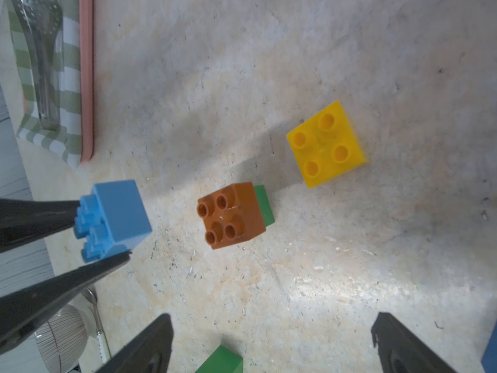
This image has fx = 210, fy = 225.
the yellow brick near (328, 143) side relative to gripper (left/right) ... right
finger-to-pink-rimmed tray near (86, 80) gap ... 13.8 in
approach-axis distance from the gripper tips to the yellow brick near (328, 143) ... 1.8 in
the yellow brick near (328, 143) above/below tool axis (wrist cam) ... up: 2.5 in
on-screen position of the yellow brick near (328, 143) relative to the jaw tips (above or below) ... above
